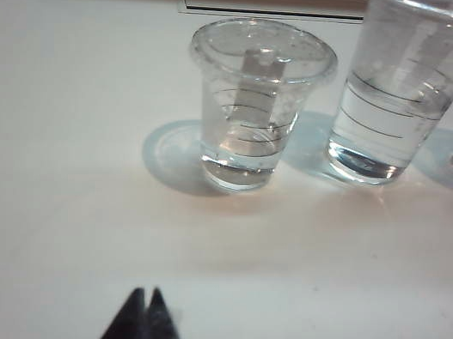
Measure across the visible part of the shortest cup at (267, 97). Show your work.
Real size ≈ 11.4 cm
Edges: (260, 19), (274, 170)
Size in pixels = sqrt((274 - 260)^2 + (170 - 19)^2) = 152 px
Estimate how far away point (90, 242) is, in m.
0.251
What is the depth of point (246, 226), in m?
0.273
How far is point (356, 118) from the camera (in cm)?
29.5
